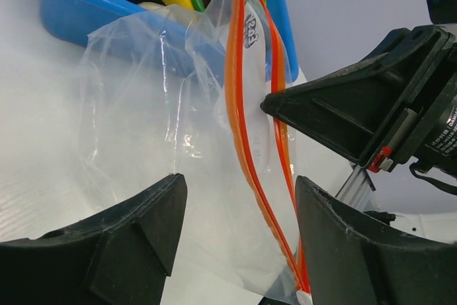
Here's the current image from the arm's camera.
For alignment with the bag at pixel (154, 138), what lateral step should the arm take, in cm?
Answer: 12.9 centimeters left, approximately.
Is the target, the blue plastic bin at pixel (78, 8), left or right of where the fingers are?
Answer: Left, as far as I can tell.
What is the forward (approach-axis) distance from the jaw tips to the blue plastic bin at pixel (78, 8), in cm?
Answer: I'd say 22.6 centimeters.
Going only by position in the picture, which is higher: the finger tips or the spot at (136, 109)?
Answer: The spot at (136, 109) is higher in the picture.
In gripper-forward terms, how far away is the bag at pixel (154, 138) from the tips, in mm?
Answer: Approx. 181 millimeters.
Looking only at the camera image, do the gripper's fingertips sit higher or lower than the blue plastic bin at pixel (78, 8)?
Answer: The gripper's fingertips are lower in the camera image.
